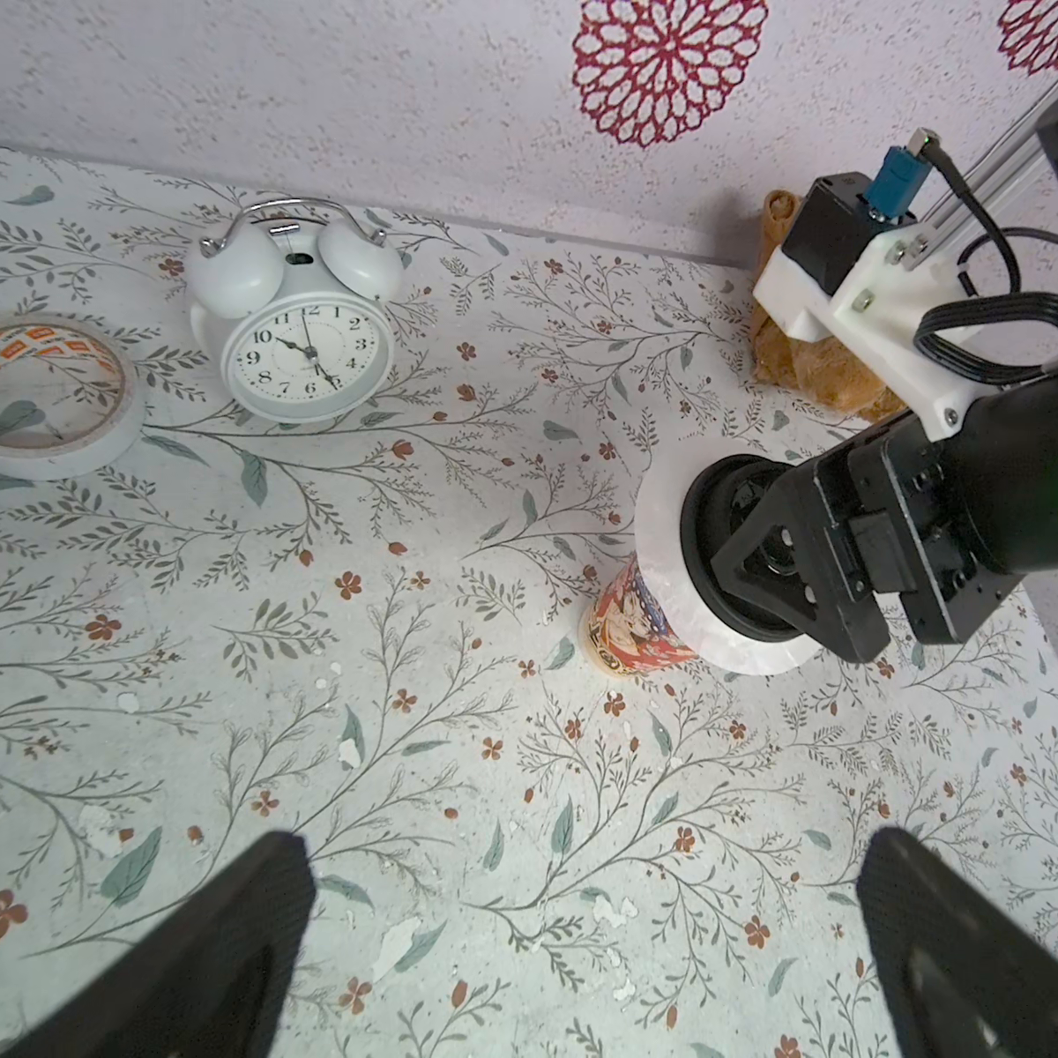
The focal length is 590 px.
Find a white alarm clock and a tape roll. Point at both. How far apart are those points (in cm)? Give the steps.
White alarm clock: pixel (291, 280), depth ≈ 31.9 cm
Tape roll: pixel (38, 402), depth ≈ 35.0 cm
Offset across the image ≈ 17.5 cm
Depth offset = 35.0 − 31.9 = 3.1 cm
Total distance = √(offset across the image² + depth offset²) = √(17.5² + 3.1²) = 17.8 cm
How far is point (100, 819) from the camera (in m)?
0.29
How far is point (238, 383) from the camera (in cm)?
34.9
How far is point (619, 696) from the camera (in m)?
0.42
